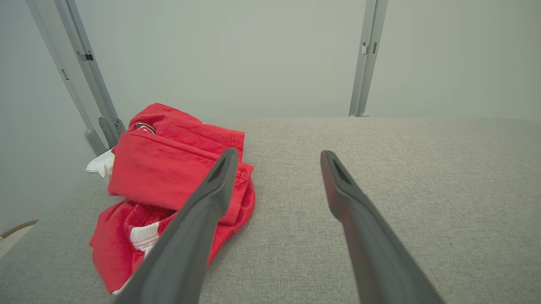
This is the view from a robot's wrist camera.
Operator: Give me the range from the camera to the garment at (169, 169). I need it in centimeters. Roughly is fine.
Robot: Around 22 centimeters
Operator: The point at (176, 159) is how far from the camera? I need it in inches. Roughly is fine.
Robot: Around 9 inches
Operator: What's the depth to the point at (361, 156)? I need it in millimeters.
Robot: Around 324 millimeters
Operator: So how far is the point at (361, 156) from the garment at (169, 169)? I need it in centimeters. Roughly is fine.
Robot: Around 27 centimeters
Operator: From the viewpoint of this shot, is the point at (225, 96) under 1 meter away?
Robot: Yes
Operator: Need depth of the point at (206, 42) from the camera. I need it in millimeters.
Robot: Around 666 millimeters
